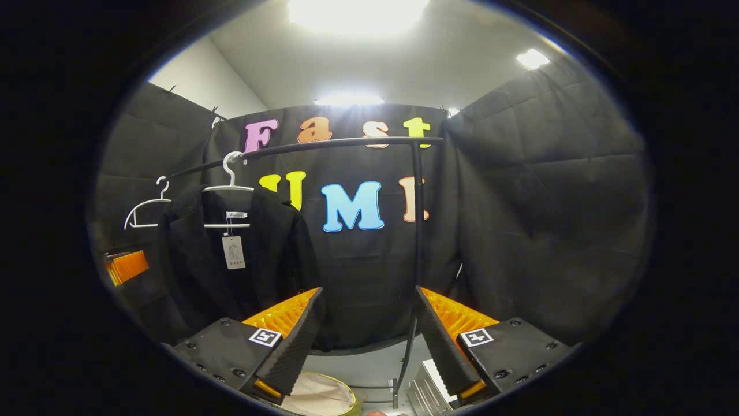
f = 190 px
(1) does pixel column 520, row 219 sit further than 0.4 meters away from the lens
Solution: Yep.
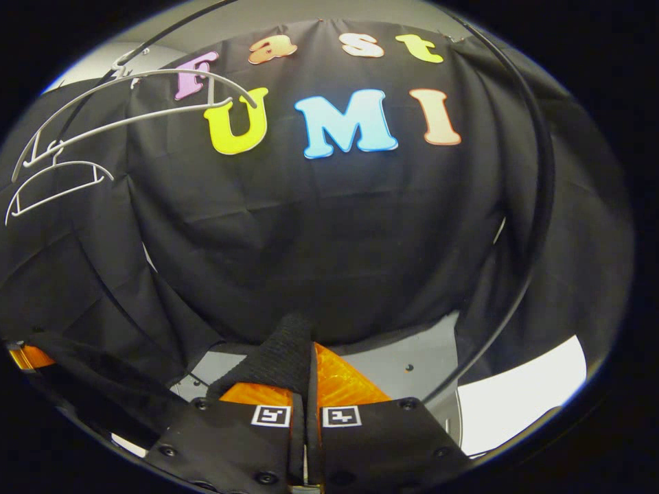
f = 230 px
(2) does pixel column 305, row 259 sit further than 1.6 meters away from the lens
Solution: Nope.
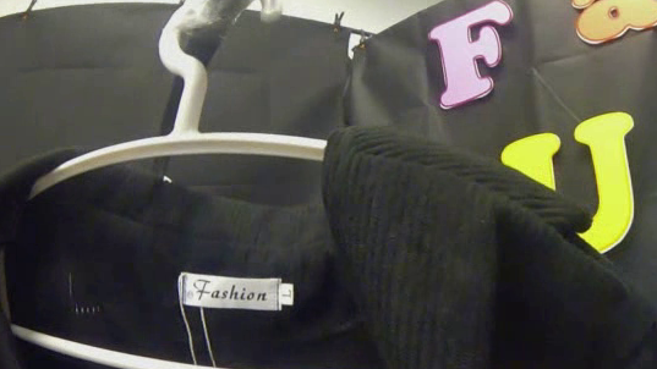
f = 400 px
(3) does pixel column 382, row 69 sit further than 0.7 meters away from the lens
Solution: Yep.
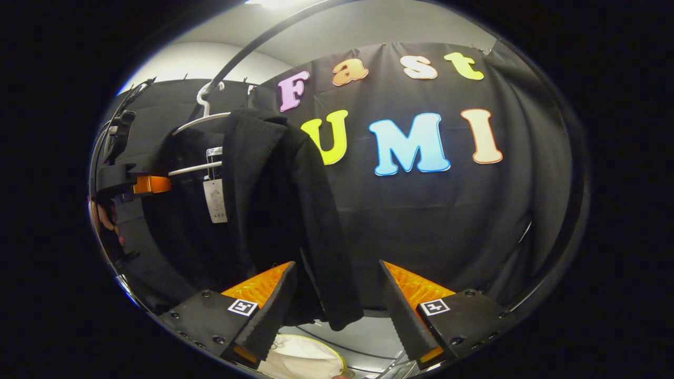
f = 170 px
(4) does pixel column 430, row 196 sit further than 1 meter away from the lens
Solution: Nope.
